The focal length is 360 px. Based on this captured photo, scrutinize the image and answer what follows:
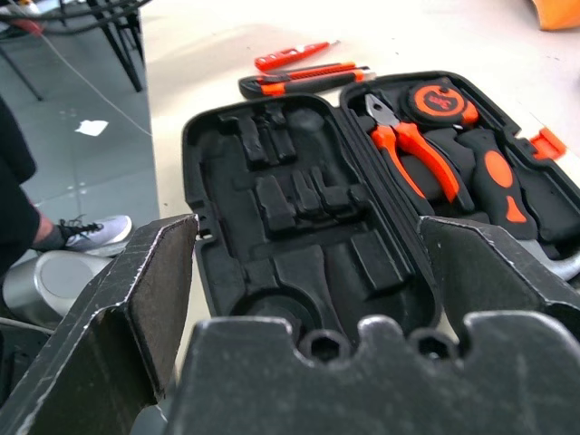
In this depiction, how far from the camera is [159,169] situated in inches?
12.87

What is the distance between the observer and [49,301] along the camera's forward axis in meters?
0.42

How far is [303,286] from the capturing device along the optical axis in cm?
23.4

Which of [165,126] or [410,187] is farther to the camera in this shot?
[165,126]

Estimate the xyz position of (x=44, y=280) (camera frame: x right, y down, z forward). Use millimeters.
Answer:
(-307, 81, 452)

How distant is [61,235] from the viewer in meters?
1.04

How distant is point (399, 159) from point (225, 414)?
0.952ft

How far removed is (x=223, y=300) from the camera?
23.1 cm

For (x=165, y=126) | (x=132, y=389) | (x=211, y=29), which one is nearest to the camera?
(x=132, y=389)

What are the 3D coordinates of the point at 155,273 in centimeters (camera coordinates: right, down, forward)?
(-2.5, 1.1, 6.8)

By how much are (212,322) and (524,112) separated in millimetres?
416

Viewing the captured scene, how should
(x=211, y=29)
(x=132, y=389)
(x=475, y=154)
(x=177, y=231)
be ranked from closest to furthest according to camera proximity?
1. (x=132, y=389)
2. (x=177, y=231)
3. (x=475, y=154)
4. (x=211, y=29)

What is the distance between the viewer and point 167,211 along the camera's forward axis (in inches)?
11.75

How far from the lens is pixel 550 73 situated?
40.3cm

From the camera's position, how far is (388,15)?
49.1cm

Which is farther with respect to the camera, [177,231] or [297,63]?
[297,63]

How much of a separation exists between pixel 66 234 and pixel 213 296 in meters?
1.02

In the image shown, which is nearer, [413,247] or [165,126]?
[413,247]

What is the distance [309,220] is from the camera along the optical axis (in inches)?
10.72

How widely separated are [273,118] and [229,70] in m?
0.13

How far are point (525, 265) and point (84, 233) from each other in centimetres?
120.2

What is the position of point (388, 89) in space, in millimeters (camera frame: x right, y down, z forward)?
(98, -124, 353)

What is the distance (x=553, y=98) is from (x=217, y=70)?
365mm
